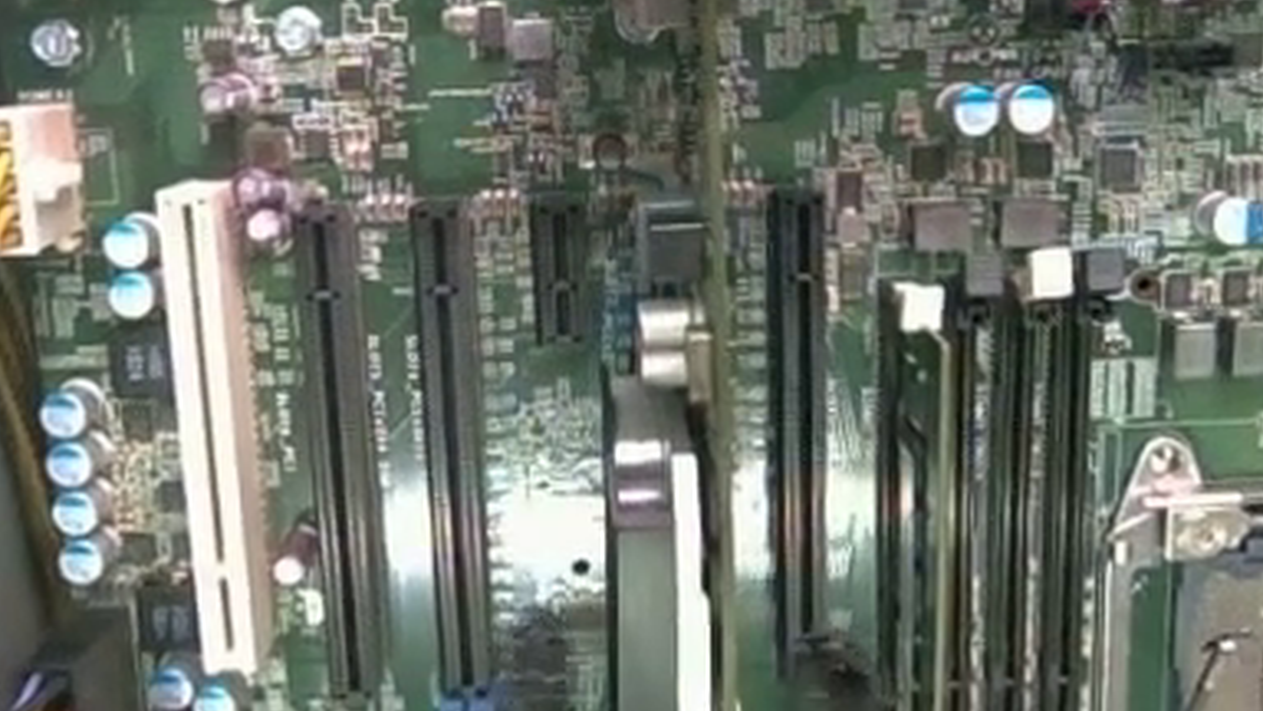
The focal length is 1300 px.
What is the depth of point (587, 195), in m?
0.225
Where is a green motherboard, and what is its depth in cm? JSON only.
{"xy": [1215, 156], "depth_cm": 22.4}
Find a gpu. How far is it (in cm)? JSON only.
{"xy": [652, 623], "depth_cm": 14.6}
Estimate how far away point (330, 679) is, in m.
0.239
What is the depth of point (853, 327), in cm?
22.9
